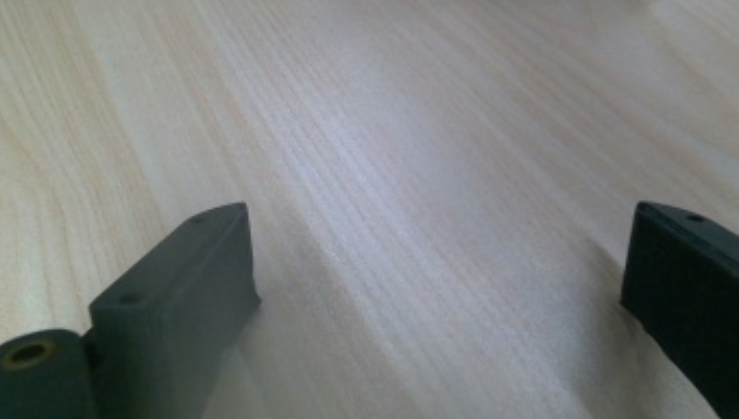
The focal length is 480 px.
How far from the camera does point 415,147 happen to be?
121 millimetres

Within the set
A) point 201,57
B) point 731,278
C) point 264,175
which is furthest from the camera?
point 201,57

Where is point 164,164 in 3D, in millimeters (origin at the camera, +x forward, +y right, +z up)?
(122, -51, 11)

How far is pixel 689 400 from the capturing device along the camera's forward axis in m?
0.089

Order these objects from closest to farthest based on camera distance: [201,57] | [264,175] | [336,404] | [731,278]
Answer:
[731,278] → [336,404] → [264,175] → [201,57]

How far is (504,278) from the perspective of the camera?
103 mm

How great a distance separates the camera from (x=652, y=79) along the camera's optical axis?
127mm

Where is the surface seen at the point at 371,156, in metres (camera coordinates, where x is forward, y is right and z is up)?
(0.120, 0.001, 0.014)

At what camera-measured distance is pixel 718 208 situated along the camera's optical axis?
0.108 m

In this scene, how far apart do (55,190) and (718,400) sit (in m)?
0.143

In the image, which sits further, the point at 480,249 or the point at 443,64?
the point at 443,64

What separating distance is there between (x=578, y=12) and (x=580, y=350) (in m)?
0.102

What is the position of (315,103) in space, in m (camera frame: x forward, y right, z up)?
(0.129, -0.015, 0.029)

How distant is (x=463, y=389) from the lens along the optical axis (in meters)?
0.093

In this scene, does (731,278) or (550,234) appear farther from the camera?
(550,234)

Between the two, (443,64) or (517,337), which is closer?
(517,337)

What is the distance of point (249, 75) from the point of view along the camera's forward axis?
13.5 centimetres

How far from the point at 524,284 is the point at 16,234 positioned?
0.385 feet

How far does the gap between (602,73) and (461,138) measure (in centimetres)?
4.7

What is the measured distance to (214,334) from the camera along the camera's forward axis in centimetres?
7.5

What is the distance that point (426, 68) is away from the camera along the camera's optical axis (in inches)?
5.24

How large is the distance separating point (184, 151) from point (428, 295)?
0.236ft

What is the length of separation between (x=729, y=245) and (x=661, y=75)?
80 mm
